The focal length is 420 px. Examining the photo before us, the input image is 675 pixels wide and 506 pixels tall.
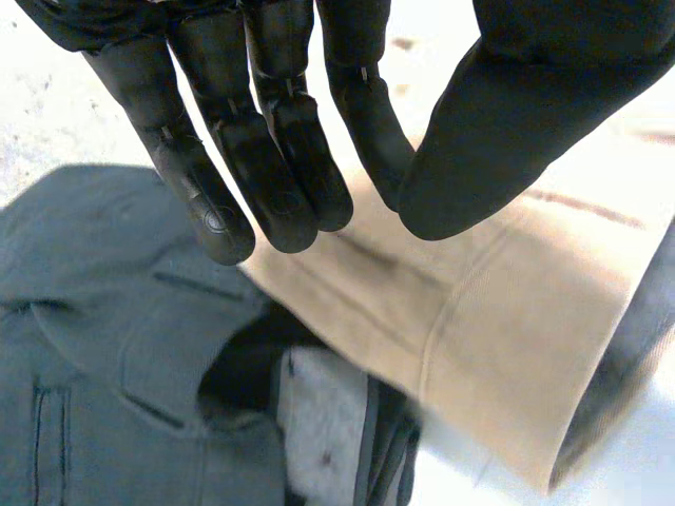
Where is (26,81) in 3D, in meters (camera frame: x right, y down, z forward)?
(-0.370, -0.208, 0.488)

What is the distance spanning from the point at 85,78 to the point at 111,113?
0.155 feet

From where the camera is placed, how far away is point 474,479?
0.503 ft

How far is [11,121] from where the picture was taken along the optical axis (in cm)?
48.7

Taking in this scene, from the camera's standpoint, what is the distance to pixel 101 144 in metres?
0.537

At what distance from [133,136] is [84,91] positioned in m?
0.074

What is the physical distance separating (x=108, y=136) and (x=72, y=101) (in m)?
0.054

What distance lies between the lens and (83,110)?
20.50 inches

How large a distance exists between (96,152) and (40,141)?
6.0 centimetres

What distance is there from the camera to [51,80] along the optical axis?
1.636ft

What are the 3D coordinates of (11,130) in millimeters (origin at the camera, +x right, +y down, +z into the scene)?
(-390, -151, 488)

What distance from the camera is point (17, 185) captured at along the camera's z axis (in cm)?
50.0

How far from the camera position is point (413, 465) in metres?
0.168

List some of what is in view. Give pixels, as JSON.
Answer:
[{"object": "beige hem", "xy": [497, 317]}]

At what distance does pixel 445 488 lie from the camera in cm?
15.7
